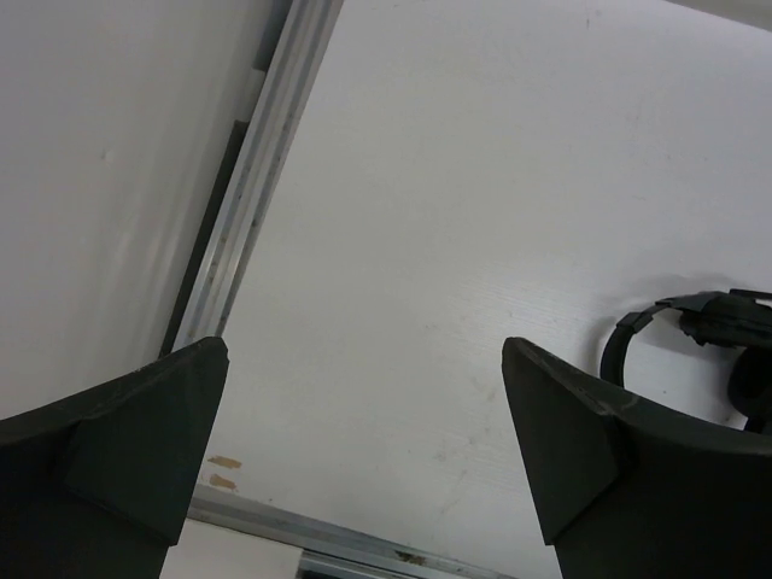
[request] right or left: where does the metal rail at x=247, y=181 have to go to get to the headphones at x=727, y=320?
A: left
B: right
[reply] B
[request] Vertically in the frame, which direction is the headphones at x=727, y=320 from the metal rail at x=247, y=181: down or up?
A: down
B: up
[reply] A
